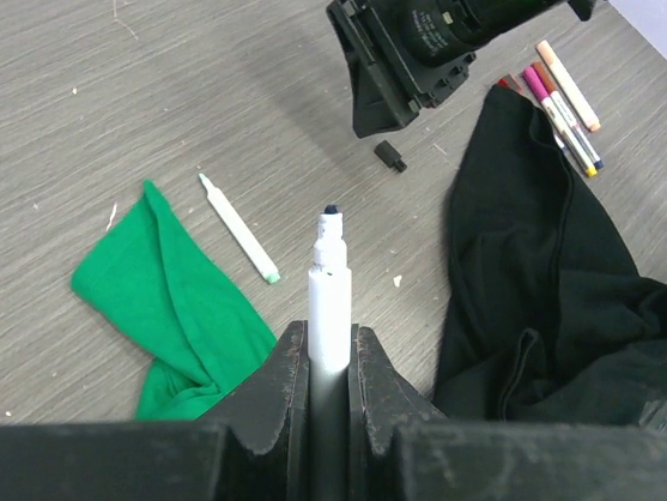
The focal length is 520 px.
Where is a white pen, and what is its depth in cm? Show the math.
Pixel: (246, 240)
Opposite edges: (199, 174), (276, 281)
Size in pixels = √((276 - 199)² + (281 - 174)²) = 132 px
Actual size ≈ 11.3 cm
Distance from the camera = focal length × actual size / size in pixels = 520 × 11.3 / 132 = 44.5 cm
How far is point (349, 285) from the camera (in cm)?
10.6
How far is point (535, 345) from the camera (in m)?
0.39
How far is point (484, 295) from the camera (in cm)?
44.7
